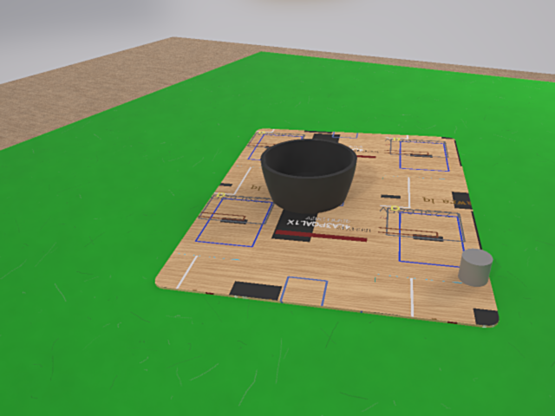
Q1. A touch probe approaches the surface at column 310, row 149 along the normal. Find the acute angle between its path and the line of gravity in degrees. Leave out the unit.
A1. 81

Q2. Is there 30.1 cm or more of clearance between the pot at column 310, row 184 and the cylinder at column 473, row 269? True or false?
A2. False.

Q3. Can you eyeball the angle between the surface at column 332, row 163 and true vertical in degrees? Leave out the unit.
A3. 13

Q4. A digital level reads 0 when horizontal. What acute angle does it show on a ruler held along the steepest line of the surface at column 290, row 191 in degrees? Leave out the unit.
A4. 79

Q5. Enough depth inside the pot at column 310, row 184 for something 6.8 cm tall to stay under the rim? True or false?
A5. False.

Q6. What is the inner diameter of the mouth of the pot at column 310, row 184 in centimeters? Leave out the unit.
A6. 10.2

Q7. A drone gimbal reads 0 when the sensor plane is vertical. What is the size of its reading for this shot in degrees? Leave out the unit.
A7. 30

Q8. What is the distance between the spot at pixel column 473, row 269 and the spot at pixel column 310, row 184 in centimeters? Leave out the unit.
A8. 18.2

